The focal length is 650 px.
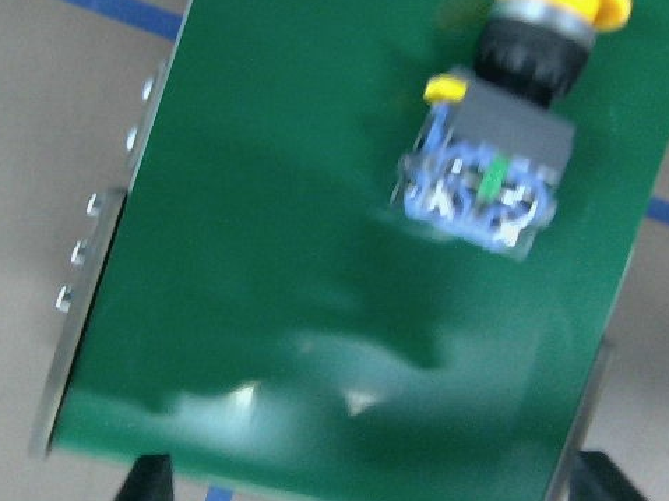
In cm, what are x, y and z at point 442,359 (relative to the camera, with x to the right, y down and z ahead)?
(3.2, 3.3, 19.6)

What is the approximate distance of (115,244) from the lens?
176mm

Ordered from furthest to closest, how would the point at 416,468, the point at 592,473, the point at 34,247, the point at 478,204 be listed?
1. the point at 34,247
2. the point at 416,468
3. the point at 478,204
4. the point at 592,473

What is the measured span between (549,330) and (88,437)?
0.139 metres

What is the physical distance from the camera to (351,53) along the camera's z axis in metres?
0.179

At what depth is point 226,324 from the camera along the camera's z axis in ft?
0.605

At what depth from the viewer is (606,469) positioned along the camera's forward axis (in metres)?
0.136

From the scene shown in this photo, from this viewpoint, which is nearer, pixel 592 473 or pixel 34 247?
pixel 592 473

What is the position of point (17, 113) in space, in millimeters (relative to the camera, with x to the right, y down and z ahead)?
(-116, -50, 234)

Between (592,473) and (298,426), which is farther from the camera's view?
(298,426)

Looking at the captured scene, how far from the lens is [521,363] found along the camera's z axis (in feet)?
0.656

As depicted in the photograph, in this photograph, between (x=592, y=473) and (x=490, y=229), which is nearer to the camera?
(x=592, y=473)

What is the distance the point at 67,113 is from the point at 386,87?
0.126 meters

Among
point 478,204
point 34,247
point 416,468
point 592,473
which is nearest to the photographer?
point 592,473

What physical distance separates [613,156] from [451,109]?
0.059 metres

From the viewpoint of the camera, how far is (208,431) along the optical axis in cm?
18.7

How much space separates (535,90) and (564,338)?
0.253ft

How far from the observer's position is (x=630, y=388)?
29.3 centimetres

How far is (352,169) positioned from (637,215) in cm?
9.0

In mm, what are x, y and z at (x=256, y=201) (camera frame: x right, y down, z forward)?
(-22, -14, 180)

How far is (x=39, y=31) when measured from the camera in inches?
9.10

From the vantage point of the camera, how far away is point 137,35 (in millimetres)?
237

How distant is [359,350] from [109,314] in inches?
2.82
